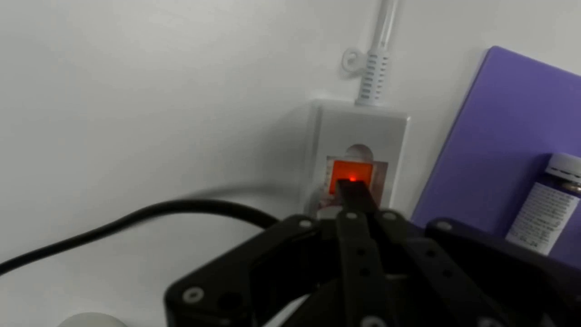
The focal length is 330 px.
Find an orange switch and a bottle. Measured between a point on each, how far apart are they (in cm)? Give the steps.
Orange switch: at (350, 170), depth ≈ 17.8 cm
Bottle: at (551, 202), depth ≈ 20.5 cm
Offset in the image plane ≈ 13.0 cm
Depth offset = 20.5 − 17.8 = 2.7 cm
Straight-line distance = √(offset in the image plane² + depth offset²) = √(13.0² + 2.7²) = 13.3 cm
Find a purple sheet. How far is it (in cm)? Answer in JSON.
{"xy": [517, 124], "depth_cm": 21.1}
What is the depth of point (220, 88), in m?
0.200
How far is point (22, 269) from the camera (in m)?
0.230
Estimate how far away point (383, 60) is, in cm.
19.1
